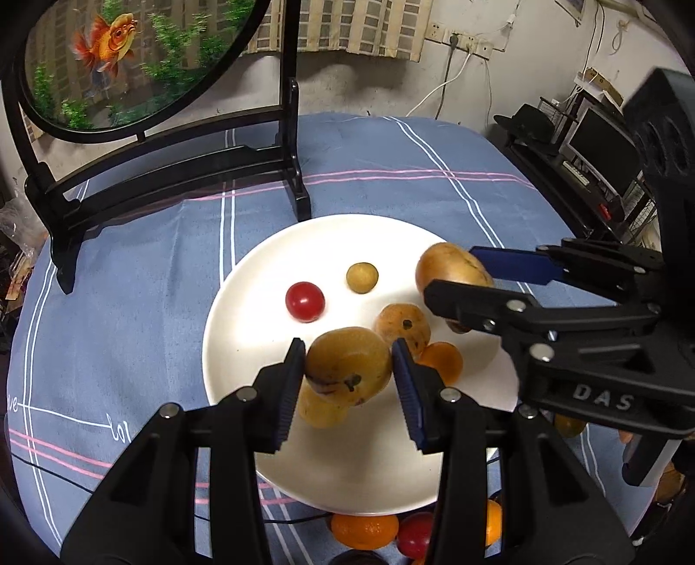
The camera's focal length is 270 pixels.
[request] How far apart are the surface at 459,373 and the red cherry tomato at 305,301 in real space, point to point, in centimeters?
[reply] approx. 13 cm
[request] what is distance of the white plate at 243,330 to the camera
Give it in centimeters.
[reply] approx. 20 cm
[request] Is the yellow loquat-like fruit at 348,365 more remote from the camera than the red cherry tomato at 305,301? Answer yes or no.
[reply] no
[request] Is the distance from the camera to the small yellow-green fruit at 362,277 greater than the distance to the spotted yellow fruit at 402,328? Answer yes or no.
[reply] yes
